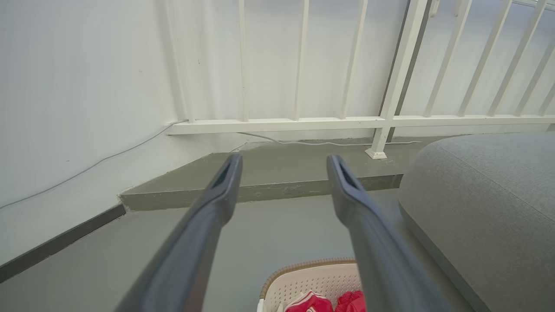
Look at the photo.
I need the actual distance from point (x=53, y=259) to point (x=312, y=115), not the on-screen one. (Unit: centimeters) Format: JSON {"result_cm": 106.1}
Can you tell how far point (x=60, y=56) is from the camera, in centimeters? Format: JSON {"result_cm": 44.5}
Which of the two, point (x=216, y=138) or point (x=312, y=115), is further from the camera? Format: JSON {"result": "point (x=312, y=115)"}
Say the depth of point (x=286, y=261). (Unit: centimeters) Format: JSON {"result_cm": 57.2}
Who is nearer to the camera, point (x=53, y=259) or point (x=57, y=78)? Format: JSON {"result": "point (x=57, y=78)"}
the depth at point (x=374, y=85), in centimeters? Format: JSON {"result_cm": 103.1}
